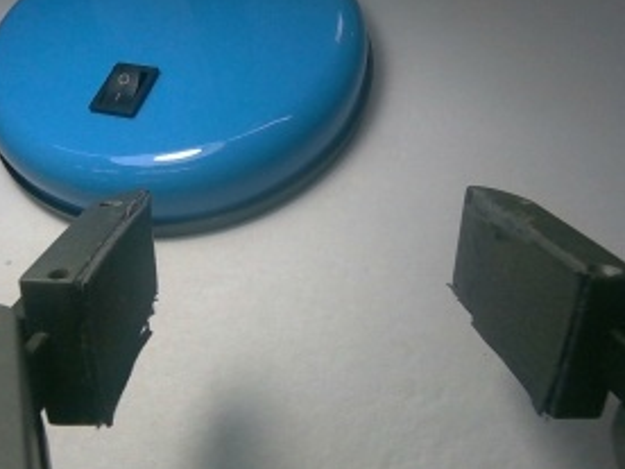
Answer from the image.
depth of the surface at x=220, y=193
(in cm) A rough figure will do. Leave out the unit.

15

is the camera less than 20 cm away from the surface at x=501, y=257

Yes.

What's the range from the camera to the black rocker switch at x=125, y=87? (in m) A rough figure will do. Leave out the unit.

0.15

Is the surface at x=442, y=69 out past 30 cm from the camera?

No.

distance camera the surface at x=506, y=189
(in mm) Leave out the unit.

162

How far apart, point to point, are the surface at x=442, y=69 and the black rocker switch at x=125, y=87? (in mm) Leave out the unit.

116

